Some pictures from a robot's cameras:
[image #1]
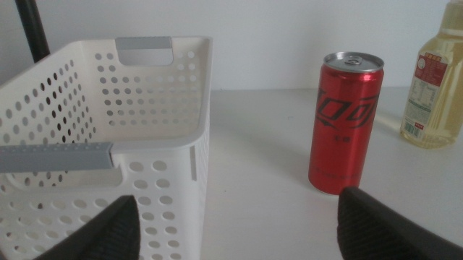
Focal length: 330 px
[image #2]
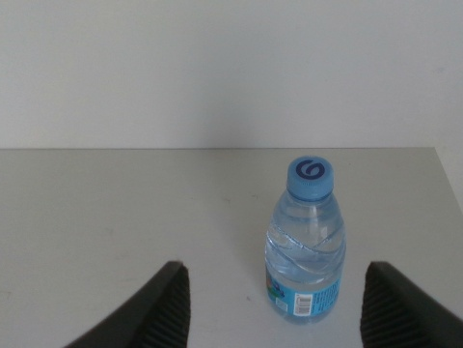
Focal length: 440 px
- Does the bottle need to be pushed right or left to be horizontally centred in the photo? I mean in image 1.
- Left
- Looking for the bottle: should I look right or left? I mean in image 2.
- Right
